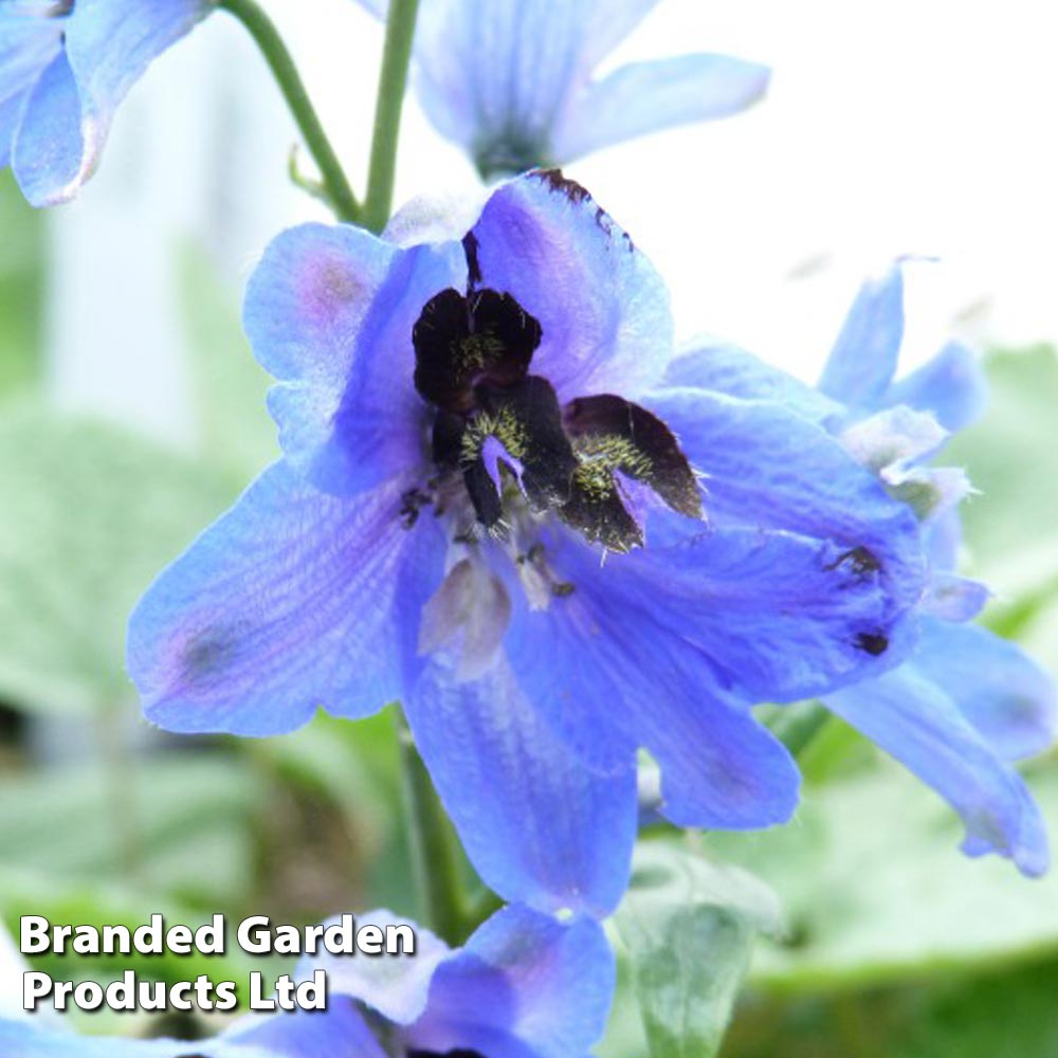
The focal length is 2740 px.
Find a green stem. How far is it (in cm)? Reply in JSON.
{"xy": [433, 846], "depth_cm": 16.4}
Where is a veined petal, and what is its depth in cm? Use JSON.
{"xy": [283, 610], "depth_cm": 14.0}
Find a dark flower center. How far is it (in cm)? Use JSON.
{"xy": [534, 425], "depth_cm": 14.5}
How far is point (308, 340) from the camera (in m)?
0.136
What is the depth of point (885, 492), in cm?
14.0
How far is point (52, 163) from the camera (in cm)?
14.8
